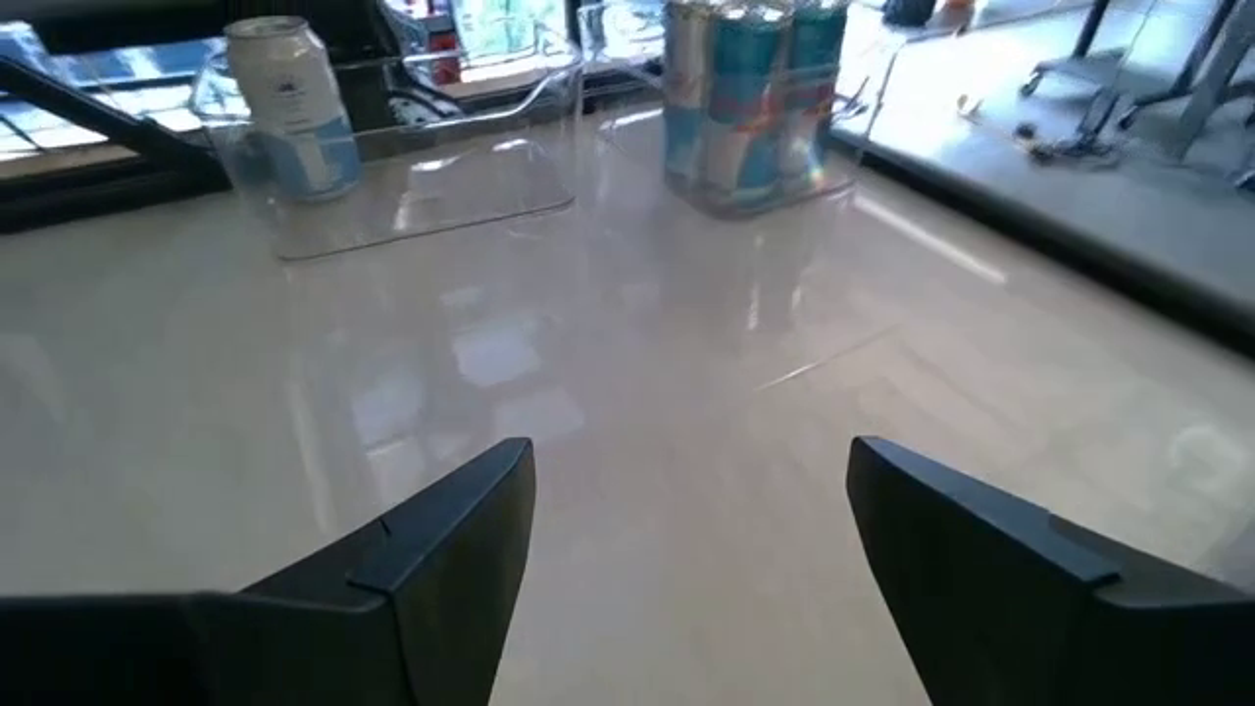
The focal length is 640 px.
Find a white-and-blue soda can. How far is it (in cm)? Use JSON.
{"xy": [277, 51], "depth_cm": 39.6}
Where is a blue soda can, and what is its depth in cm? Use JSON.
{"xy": [755, 79], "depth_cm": 42.6}
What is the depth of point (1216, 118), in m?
2.880
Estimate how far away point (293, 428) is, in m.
0.327
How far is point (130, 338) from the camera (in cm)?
38.7
